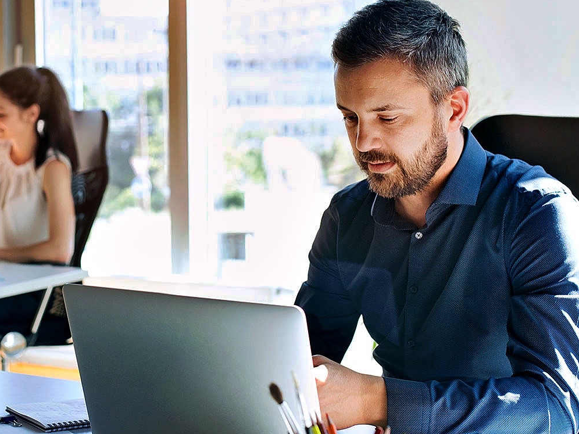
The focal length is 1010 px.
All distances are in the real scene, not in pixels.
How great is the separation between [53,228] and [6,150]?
1.37 feet

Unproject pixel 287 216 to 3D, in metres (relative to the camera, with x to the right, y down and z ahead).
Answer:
(-0.01, 0.00, 4.19)

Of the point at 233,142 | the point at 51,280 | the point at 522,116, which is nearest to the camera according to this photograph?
the point at 522,116

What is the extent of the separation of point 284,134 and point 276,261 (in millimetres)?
530

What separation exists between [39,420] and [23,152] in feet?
7.50

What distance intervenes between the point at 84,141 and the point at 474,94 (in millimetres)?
1392

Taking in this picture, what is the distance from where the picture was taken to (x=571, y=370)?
1367mm

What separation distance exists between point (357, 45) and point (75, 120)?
212 centimetres

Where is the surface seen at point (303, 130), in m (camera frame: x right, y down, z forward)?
(0.05, -0.35, 4.14)

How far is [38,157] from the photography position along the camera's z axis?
352 centimetres

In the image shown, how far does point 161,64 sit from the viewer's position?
14.7 feet

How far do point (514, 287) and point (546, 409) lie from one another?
28cm

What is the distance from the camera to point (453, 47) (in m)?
1.64

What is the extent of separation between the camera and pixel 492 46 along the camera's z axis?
3595 mm

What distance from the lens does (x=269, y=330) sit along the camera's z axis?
39.9 inches

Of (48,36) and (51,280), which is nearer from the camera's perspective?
(51,280)

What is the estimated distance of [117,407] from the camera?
117cm

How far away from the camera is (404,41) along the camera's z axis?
1579 millimetres

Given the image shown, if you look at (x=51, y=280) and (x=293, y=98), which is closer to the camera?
(x=51, y=280)

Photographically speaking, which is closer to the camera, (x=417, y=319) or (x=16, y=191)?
(x=417, y=319)

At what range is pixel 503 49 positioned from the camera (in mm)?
3578

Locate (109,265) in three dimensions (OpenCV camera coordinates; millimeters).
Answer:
(-839, 228, 4675)

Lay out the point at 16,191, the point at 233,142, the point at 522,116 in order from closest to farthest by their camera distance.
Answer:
the point at 522,116 → the point at 16,191 → the point at 233,142
